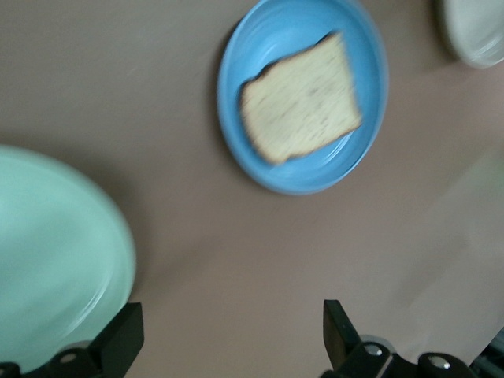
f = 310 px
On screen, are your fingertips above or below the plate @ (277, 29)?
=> Below
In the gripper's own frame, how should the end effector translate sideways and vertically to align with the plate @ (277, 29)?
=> 3 cm to the right and 21 cm up
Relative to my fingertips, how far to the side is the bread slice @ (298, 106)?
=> 5 cm to the right
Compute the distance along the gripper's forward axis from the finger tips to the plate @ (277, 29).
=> Roughly 15 cm
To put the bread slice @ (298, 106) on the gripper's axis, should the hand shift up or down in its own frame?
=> Up
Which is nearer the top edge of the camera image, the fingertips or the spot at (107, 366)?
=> The fingertips
